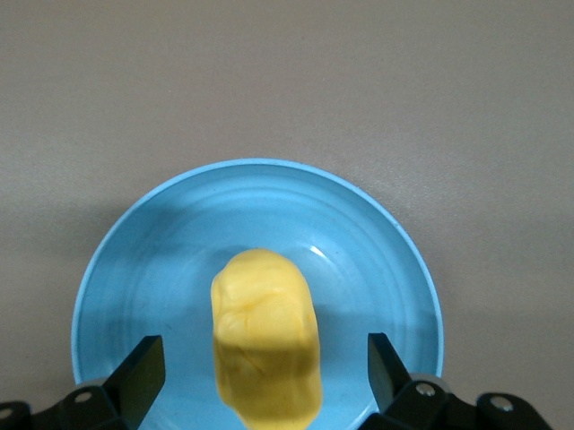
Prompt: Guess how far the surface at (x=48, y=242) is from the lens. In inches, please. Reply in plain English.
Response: The depth of the surface at (x=48, y=242) is 8.2 in.

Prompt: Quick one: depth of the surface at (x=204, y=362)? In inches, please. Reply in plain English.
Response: The estimated depth of the surface at (x=204, y=362) from the camera is 7.9 in.

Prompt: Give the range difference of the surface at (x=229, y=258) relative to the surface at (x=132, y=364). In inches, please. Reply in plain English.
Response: The front-to-back separation from the surface at (x=132, y=364) back to the surface at (x=229, y=258) is 3.0 in.

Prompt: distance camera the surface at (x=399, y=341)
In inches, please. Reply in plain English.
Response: The photo places the surface at (x=399, y=341) at a depth of 7.6 in.

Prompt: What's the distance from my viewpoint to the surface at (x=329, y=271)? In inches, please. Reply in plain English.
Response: The scene depth at the surface at (x=329, y=271) is 7.9 in.

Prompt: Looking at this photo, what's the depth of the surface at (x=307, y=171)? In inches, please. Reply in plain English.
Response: The estimated depth of the surface at (x=307, y=171) from the camera is 7.4 in.

